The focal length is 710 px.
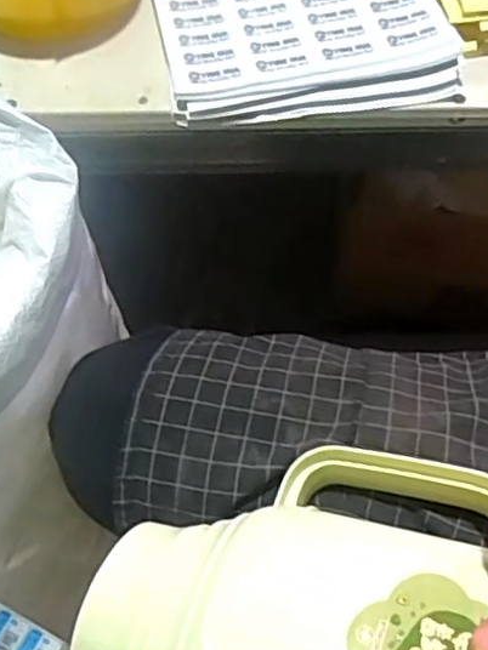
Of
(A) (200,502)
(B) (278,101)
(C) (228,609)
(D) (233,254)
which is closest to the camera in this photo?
(C) (228,609)

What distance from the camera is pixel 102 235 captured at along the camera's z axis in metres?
1.033

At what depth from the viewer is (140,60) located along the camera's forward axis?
0.521 meters

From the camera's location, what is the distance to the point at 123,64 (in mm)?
524

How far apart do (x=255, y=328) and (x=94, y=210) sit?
0.300 meters

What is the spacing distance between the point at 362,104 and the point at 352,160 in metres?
0.054

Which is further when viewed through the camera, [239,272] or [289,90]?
[239,272]

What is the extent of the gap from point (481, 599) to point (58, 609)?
0.354 metres

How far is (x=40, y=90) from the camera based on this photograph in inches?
20.61

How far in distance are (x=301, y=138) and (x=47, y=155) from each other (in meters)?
0.200

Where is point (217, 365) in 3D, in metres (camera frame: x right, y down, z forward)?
(-0.014, 0.022, 0.394)

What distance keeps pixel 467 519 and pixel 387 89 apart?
301 mm

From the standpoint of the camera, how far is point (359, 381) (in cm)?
38.9

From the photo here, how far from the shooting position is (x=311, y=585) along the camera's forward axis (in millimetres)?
275

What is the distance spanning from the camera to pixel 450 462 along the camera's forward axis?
35.3cm

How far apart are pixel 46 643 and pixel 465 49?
48.1cm

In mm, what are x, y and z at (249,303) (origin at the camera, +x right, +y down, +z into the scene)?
(9, -33, 1083)

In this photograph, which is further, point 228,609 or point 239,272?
point 239,272

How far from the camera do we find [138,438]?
1.231ft

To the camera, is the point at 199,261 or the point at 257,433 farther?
the point at 199,261

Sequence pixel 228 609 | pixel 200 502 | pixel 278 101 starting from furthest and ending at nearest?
pixel 278 101
pixel 200 502
pixel 228 609

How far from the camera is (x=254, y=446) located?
1.211ft

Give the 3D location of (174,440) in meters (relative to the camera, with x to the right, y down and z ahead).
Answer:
(-0.036, 0.060, 0.374)
